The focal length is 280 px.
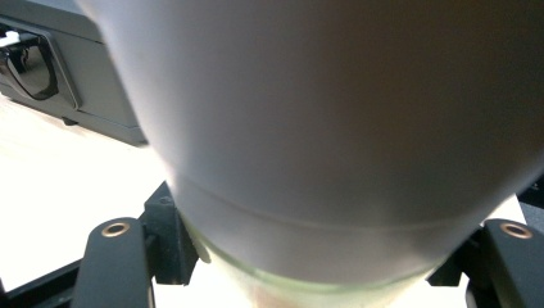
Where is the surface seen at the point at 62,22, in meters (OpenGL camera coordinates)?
(-0.178, 0.112, -0.236)

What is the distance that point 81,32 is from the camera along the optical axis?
234mm

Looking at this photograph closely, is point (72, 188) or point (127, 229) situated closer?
point (127, 229)

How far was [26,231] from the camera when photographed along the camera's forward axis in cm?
19.4

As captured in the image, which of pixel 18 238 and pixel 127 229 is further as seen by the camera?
pixel 18 238

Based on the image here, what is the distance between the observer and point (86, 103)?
0.284 meters

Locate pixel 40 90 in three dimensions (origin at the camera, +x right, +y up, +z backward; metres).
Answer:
(-0.234, 0.064, -0.281)

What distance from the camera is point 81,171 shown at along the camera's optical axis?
9.43 inches

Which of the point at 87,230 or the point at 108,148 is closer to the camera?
the point at 87,230

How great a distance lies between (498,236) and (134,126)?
0.926ft

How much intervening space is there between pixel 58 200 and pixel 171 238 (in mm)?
200

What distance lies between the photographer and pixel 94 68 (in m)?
0.253

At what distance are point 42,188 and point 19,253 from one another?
0.058 m

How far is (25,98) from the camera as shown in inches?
11.99

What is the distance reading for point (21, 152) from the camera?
249 millimetres

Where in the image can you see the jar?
(334,128)

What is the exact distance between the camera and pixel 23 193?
0.713ft

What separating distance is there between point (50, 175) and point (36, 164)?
0.069ft
